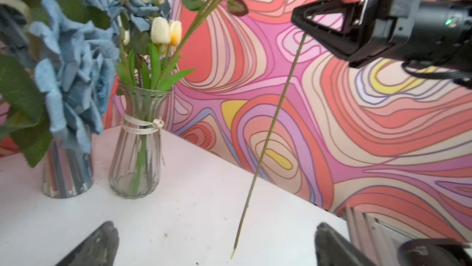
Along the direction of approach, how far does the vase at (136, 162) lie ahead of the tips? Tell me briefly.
247 mm or so.
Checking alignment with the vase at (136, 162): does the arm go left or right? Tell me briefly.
left
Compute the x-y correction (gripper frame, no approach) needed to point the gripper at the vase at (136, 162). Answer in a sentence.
The gripper should go 145 mm left and 153 mm down.
